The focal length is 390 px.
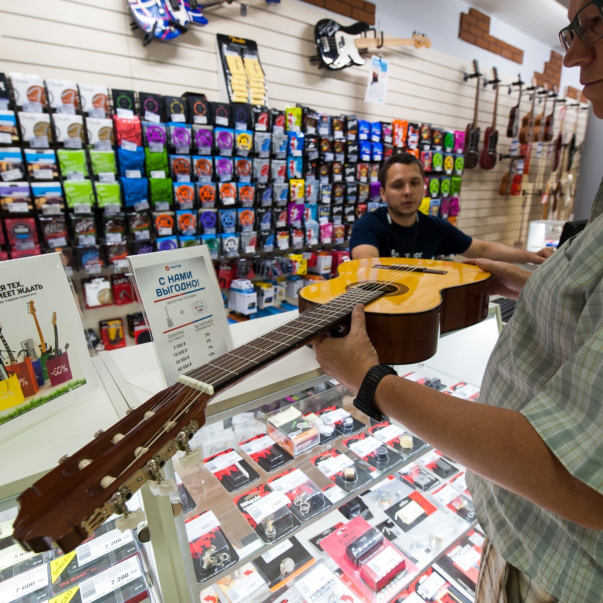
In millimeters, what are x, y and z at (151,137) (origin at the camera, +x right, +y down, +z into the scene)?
(-975, -1063, 2506)

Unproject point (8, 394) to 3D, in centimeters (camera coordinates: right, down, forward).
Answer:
(-53, 17, 70)

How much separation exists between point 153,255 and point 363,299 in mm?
538

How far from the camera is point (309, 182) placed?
3361 millimetres

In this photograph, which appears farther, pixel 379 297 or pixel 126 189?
pixel 126 189

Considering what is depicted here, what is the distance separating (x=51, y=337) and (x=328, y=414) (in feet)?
3.68

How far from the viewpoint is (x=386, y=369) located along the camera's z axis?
707 mm

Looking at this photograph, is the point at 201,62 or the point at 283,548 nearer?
the point at 283,548

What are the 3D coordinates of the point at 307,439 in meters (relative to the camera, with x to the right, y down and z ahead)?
(0.02, 0.50, 1.41)

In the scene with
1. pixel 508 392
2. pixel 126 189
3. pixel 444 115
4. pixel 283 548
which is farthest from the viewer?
pixel 444 115

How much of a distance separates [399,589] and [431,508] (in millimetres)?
369

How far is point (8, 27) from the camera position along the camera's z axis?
2.20 meters

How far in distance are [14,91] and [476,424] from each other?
2.73 m

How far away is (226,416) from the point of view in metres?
0.85

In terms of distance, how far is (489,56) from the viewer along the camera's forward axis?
5.17 meters

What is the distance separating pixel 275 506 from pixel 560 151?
23.8ft

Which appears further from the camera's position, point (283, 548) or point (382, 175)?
point (382, 175)

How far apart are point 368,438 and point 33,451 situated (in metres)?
1.20

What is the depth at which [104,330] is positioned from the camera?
2.71m

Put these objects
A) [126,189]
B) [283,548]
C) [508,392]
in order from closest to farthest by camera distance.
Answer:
1. [508,392]
2. [283,548]
3. [126,189]

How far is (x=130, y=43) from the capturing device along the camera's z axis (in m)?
2.59

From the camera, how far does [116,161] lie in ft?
8.13

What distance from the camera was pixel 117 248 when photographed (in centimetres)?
254
